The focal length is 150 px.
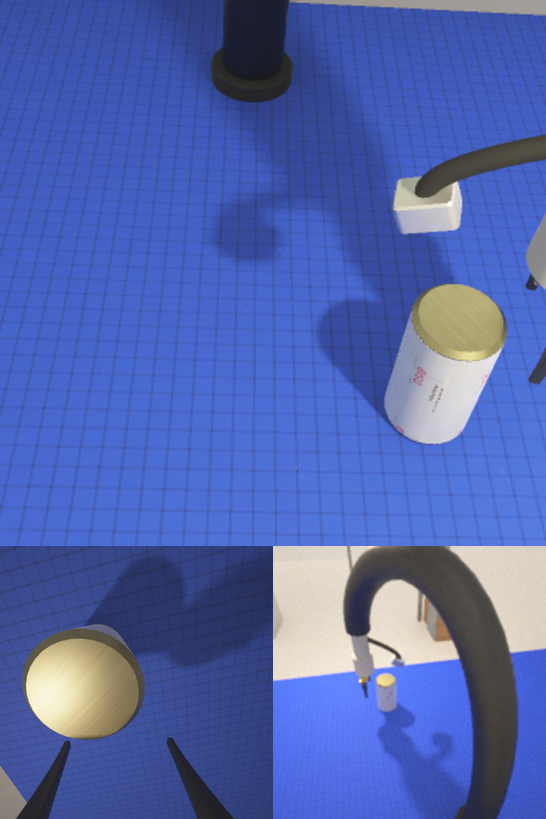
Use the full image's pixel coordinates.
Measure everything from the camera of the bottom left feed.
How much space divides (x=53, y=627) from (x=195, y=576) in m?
0.17

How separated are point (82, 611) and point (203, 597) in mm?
137

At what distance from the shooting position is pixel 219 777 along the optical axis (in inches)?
12.31

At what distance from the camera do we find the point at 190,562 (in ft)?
0.56

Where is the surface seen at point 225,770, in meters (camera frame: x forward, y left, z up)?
(0.307, -0.158, -0.161)

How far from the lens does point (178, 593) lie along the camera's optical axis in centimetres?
17.8

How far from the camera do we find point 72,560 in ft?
0.48

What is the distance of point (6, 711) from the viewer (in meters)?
0.19

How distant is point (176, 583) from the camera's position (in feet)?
0.57

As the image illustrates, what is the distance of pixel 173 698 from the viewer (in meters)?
0.23

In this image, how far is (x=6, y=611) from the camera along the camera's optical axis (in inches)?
5.90

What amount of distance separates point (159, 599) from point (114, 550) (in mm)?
67

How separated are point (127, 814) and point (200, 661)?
34.5 cm

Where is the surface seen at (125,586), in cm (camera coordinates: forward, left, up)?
(16.6, 1.3, 10.5)

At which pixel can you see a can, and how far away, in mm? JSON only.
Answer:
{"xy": [84, 682], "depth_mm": 72}
